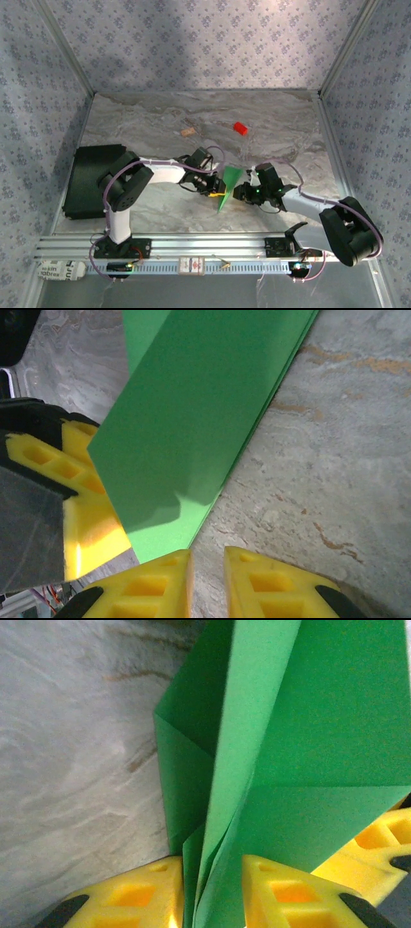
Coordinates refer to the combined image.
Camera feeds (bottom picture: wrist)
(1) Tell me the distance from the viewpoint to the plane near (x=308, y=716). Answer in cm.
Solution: approximately 7 cm
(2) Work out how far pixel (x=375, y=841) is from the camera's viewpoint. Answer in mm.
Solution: approximately 93 mm
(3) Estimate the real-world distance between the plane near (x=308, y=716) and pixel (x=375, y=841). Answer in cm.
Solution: approximately 6 cm
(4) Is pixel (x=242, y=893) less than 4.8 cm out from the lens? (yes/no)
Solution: no
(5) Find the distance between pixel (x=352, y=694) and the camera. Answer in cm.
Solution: approximately 6 cm
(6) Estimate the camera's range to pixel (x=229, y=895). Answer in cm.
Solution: approximately 10 cm
